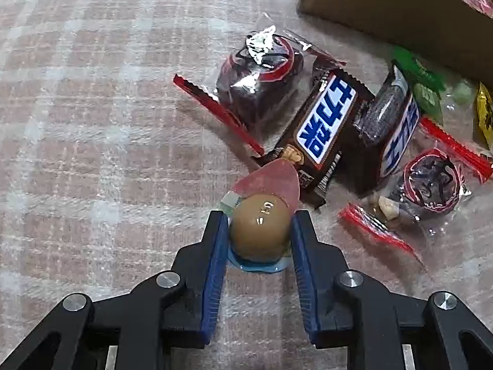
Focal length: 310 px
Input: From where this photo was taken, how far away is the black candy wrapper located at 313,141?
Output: 13.7 cm
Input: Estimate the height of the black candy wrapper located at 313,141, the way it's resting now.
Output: 1.9 cm
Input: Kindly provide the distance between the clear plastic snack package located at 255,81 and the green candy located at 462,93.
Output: 16.2 cm
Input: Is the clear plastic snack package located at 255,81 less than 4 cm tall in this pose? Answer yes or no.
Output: yes
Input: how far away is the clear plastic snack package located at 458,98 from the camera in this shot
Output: 19.6 cm
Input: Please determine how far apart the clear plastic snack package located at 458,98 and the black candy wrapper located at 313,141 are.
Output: 13.9 cm
